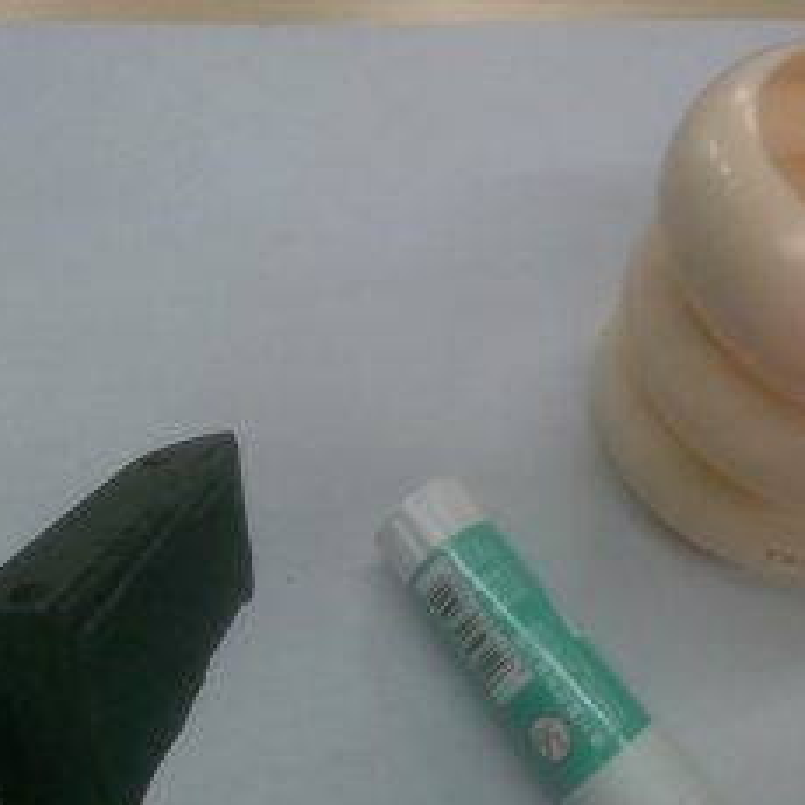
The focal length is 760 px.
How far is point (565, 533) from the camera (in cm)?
20.3
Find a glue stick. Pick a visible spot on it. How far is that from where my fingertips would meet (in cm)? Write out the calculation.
Where the fingertips would meet: pixel (562, 470), depth ≈ 11.4 cm
Glue stick: pixel (624, 778), depth ≈ 15.2 cm
Forward = object depth − fingertip depth = 15.2 − 11.4 = 3.8 cm
Right of the fingertips ≈ 1.6 cm
Down from the fingertips ≈ 6.5 cm
Distance = √(forward² + right² + down²) = √(3.8² + 1.6² + 6.5²) = 7.7 cm
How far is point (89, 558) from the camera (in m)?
0.07
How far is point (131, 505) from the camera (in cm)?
7.5
